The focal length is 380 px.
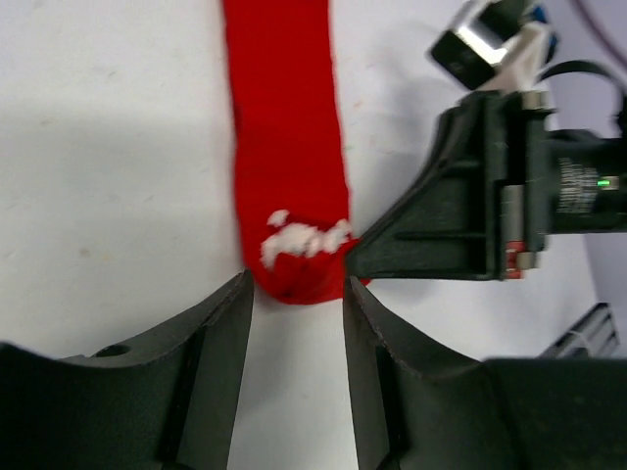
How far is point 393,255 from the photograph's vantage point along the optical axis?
0.217m

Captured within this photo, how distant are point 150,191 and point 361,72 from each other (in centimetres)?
18.9

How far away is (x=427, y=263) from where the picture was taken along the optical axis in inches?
8.53

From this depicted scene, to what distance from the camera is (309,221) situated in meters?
0.214

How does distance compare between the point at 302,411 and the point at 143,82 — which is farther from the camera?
the point at 302,411

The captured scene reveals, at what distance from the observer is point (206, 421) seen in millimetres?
87

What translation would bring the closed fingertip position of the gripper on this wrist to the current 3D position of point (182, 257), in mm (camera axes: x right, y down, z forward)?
(-53, -9, 24)

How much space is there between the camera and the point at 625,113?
0.203 m

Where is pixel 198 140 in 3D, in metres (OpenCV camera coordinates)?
(-0.056, -0.047, 0.187)

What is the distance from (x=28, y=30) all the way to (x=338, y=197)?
0.164 m

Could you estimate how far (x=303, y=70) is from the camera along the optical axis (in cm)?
23.7

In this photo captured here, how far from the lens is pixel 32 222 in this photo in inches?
5.44

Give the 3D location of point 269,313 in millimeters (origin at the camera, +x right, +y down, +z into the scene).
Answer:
(-22, 40, 199)

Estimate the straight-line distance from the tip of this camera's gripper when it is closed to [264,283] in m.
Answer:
0.047

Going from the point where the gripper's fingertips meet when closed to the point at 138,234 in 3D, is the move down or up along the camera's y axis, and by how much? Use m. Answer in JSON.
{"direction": "up", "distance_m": 0.019}

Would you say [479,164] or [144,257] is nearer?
[144,257]

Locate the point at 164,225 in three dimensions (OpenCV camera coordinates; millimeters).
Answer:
(-66, -5, 170)

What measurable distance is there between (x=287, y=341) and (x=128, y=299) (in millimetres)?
84

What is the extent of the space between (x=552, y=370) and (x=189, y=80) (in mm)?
198

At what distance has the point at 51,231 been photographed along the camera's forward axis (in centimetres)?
14.2

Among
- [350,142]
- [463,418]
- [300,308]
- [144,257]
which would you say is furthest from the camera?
[350,142]

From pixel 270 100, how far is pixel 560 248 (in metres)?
0.498

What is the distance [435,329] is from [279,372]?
149 millimetres

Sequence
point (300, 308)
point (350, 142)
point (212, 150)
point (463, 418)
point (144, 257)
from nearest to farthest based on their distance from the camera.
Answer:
point (463, 418), point (144, 257), point (212, 150), point (300, 308), point (350, 142)

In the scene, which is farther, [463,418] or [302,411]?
[302,411]

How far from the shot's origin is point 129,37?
0.566ft

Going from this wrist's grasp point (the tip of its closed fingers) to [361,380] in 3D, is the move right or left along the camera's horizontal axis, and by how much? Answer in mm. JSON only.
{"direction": "right", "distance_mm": 18}
